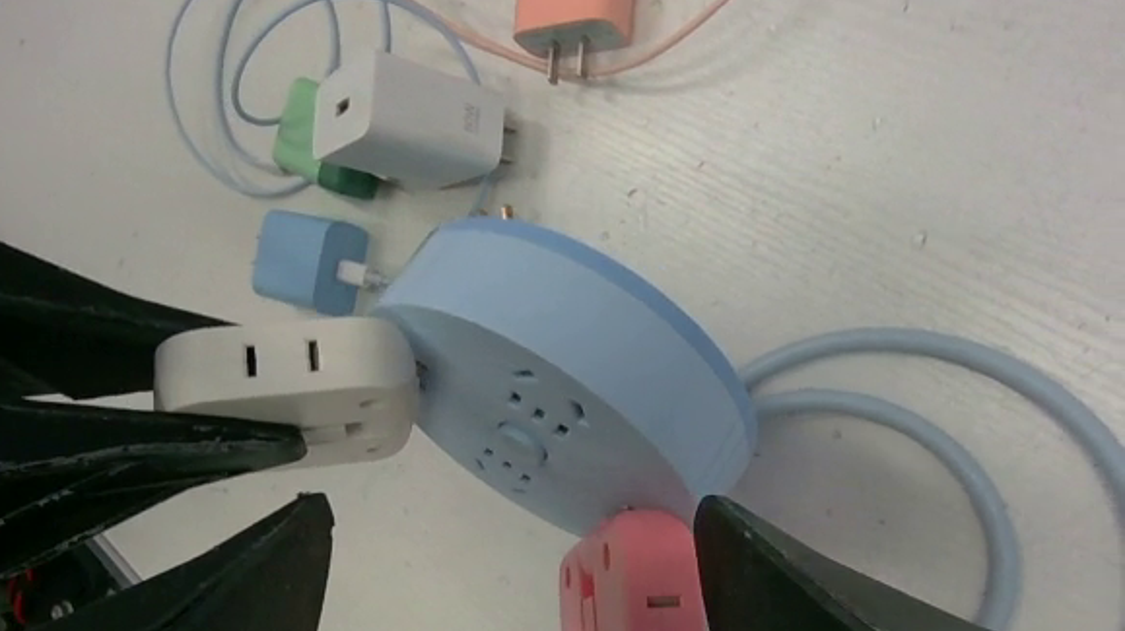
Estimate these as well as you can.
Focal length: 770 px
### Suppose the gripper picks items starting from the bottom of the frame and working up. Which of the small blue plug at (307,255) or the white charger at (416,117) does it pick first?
The small blue plug

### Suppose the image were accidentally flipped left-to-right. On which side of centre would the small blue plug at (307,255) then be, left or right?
Right

